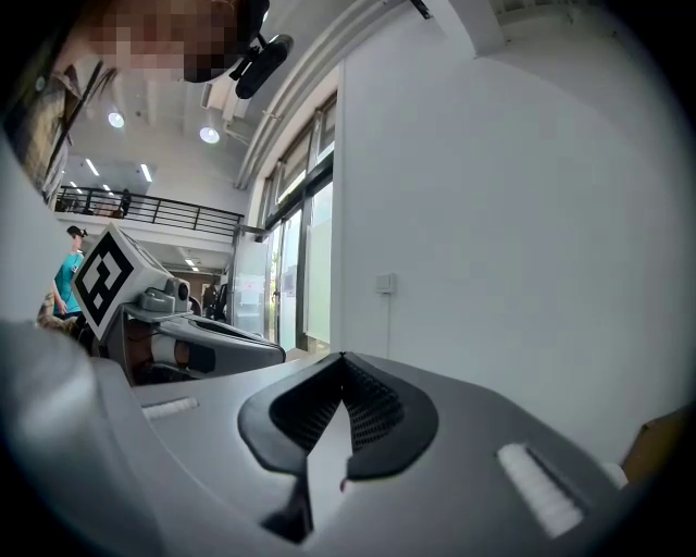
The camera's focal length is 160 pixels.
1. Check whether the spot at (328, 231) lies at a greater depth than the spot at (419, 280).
Yes.
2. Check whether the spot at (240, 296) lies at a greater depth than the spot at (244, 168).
No.
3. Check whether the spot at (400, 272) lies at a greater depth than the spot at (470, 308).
Yes.
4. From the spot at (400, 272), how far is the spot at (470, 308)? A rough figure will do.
0.30 meters.
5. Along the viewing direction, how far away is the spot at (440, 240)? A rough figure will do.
0.55 meters.
